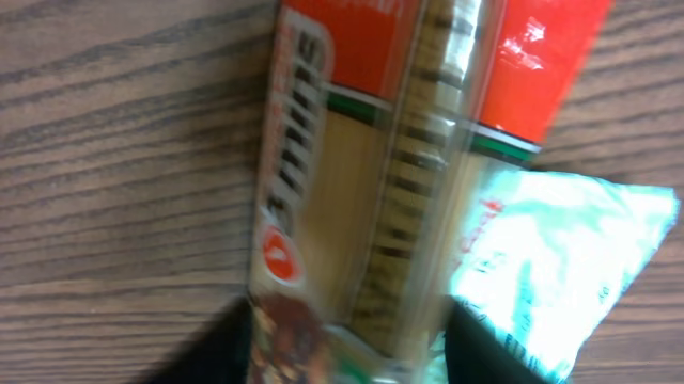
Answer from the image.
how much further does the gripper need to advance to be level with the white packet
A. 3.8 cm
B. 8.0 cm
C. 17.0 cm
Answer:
A. 3.8 cm
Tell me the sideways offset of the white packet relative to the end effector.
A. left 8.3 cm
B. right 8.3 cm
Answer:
B. right 8.3 cm
